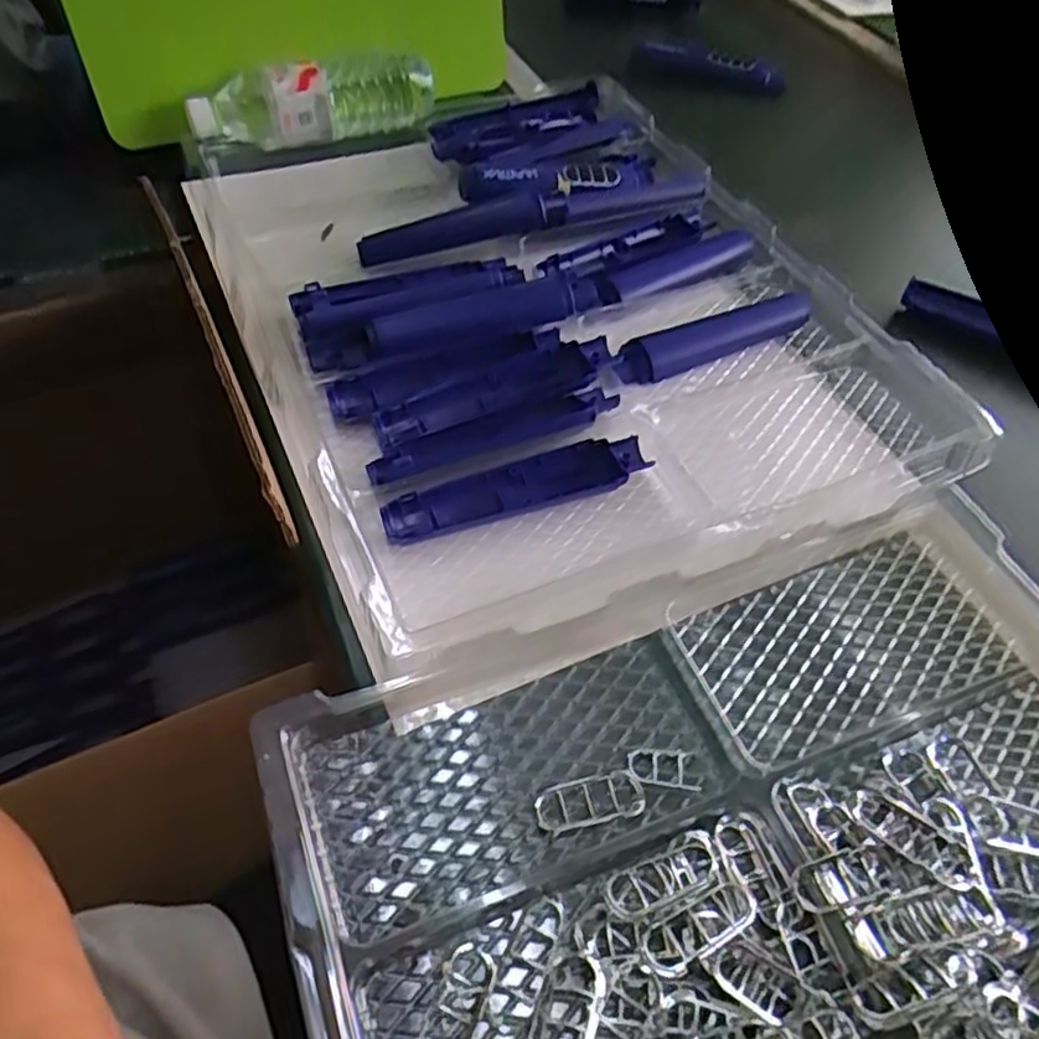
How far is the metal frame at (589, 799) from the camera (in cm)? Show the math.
Endpoints: (534, 815), (644, 790)
Real size ≈ 5.3 cm
Size in pixels = √((644 - 534)² + (815 - 790)²) = 113 px
Focal length ≈ 790 px
Distance = focal length × real size / size in pixels = 790 × 5.3 / 113 = 37.1 cm
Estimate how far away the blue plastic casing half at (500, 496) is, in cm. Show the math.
Endpoints: (382, 523), (641, 453)
Real size ≈ 16.1 cm
Size in pixels = √((641 - 382)² + (523 - 453)²) = 268 px
Distance = focal length × real size / size in pixels = 790 × 16.1 / 268 = 47.5 cm
